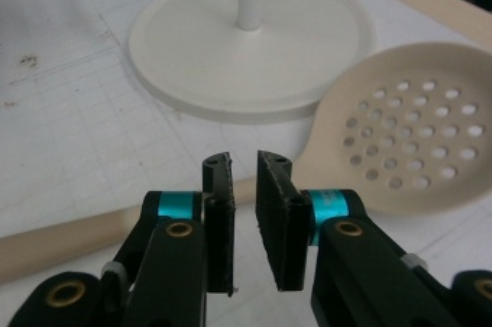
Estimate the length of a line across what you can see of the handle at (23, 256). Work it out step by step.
True size ≈ 2.1 cm
Endpoints: (17, 235), (28, 273)
Size in pixels = √((28 - 17)² + (273 - 235)²) = 40 px
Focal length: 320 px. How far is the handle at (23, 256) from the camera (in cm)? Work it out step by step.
Distance = focal length × true size / size in pixels = 320 × 2.1 / 40 = 16.8 cm
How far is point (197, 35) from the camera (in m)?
0.268
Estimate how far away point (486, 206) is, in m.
0.173
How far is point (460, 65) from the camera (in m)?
0.169
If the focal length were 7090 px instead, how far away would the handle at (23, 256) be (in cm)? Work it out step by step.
Distance = focal length × true size / size in pixels = 7090 × 2.1 / 40 = 372.2 cm
